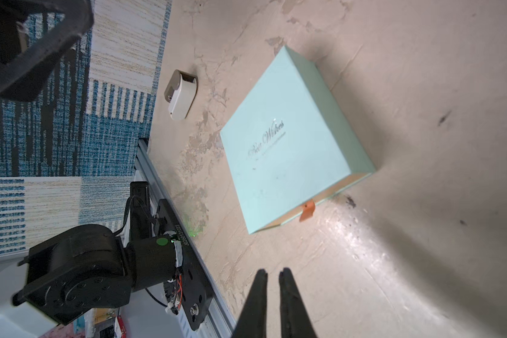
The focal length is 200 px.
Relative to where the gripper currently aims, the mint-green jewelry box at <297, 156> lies 1.4 cm right and 3.8 cm up.
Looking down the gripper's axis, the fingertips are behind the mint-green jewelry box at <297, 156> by 5.0 cm.
